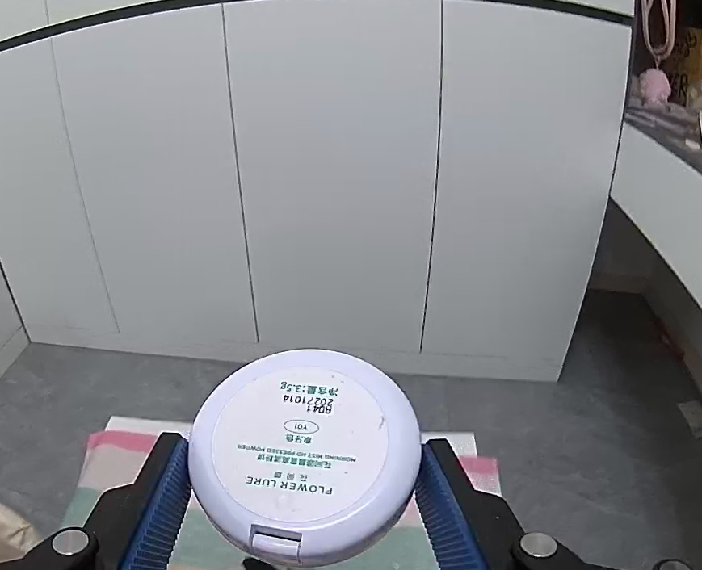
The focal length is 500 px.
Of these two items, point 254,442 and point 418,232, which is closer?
point 254,442

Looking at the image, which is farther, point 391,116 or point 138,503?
point 391,116

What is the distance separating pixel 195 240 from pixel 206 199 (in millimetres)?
129

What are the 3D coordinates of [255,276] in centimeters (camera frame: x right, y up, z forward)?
(-25.3, 2.4, 131.0)

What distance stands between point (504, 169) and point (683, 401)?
0.97 m

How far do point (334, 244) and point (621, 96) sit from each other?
798 mm

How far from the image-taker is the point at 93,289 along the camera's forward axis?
1381mm

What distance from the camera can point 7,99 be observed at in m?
1.06

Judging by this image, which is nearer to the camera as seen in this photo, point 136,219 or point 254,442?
point 254,442

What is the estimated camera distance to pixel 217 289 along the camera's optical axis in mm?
1341

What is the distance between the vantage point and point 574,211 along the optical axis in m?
1.13

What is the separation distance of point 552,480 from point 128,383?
48.40 inches

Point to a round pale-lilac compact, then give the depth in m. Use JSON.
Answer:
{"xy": [305, 464], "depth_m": 0.104}

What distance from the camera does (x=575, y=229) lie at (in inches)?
45.41

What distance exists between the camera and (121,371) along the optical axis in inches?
56.05

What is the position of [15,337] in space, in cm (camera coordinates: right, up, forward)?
(-117.3, -16.8, 145.9)

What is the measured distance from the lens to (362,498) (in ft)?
0.32

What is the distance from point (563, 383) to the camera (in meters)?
1.41
